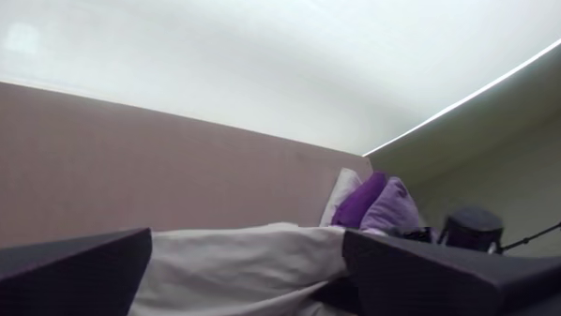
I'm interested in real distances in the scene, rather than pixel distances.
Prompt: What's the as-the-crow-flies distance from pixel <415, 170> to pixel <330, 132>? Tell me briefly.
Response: Around 954 mm.

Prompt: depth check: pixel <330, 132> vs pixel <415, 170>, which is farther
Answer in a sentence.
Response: Pixel <415, 170> is more distant.

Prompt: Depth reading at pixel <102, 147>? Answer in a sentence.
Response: The camera is 394 mm from pixel <102, 147>.

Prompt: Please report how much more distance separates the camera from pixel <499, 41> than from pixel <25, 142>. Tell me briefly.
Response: Something like 411 mm.

